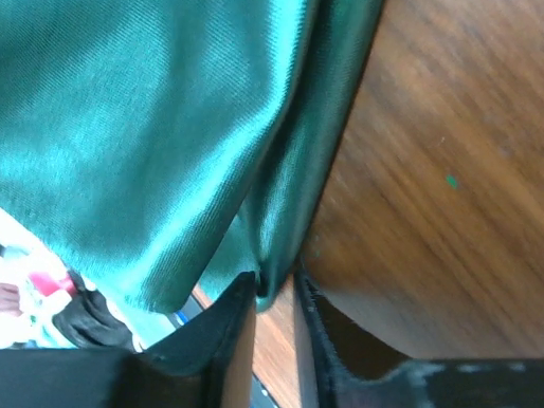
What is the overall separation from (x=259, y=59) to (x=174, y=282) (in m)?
0.064

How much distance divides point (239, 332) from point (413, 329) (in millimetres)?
53

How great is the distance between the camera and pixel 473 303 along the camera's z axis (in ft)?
0.302

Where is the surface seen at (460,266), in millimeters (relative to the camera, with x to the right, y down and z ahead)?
(41, 14, 89)

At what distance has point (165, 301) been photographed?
0.388ft

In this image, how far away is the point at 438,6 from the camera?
6.5 centimetres

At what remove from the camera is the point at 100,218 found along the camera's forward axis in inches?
4.87

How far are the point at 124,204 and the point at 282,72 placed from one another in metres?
0.063

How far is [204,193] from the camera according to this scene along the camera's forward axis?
10.6 centimetres

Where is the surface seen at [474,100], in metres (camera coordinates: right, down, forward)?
(0.033, -0.017, 0.068)

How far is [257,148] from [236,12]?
0.028m

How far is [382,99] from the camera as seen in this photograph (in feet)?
0.270

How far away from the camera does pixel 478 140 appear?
0.234 ft

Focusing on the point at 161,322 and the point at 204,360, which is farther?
the point at 161,322

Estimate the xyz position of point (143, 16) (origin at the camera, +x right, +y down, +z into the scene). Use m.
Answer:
(-0.031, -0.045, 0.102)

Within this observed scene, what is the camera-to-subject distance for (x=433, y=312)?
0.104 metres

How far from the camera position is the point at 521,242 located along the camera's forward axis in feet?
0.246

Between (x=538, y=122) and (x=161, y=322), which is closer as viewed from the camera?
(x=538, y=122)

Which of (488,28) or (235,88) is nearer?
(488,28)

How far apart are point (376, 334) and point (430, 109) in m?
0.081

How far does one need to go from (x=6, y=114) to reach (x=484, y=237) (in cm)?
13.5

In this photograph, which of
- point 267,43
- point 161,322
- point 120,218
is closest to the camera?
point 267,43

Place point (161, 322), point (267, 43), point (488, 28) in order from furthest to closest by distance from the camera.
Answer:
point (161, 322)
point (267, 43)
point (488, 28)
